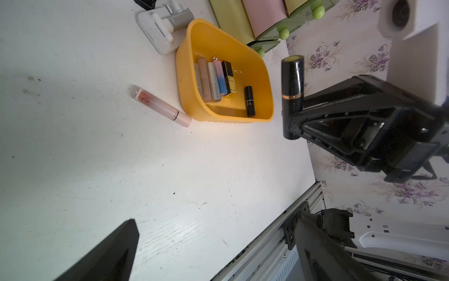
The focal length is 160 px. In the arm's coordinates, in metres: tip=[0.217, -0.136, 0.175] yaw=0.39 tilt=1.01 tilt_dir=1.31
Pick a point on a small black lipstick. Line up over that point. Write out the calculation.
Small black lipstick: pixel (249, 100)
Where the gripper would land: (136, 204)
Error right in the picture ≈ 0.234 m
Error up in the picture ≈ 0.220 m
Picture right, in the arm's axes = (cos(yaw), sin(yaw)) = (cos(0.39), sin(0.39)) = (0.925, 0.380)
Picture up, in the arm's axes = (-sin(yaw), cos(yaw)) = (-0.380, 0.925)
Move = error right × picture right + error up × picture up = 0.234 × (0.925, 0.380) + 0.220 × (-0.380, 0.925) = (0.133, 0.292) m
New position = tip + move = (0.217, -0.136) + (0.133, 0.292) = (0.350, 0.156) m
Length of the move = √(0.133² + 0.292²) = 0.321 m
Lined up to begin with (within 0.02 m)? 0.321 ≥ 0.02, so no
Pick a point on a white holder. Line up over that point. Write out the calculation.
White holder: pixel (160, 31)
Where the gripper would land: (136, 204)
Error right in the picture ≈ -0.002 m
Error up in the picture ≈ 0.253 m
Picture right, in the arm's axes = (cos(yaw), sin(yaw)) = (cos(0.39), sin(0.39)) = (0.925, 0.380)
Picture up, in the arm's axes = (-sin(yaw), cos(yaw)) = (-0.380, 0.925)
Move = error right × picture right + error up × picture up = -0.002 × (0.925, 0.380) + 0.253 × (-0.380, 0.925) = (-0.098, 0.233) m
New position = tip + move = (0.217, -0.136) + (-0.098, 0.233) = (0.119, 0.097) m
Length of the move = √((-0.098)² + 0.233²) = 0.253 m
Lined up to begin with (within 0.02 m)? 0.253 ≥ 0.02, so no
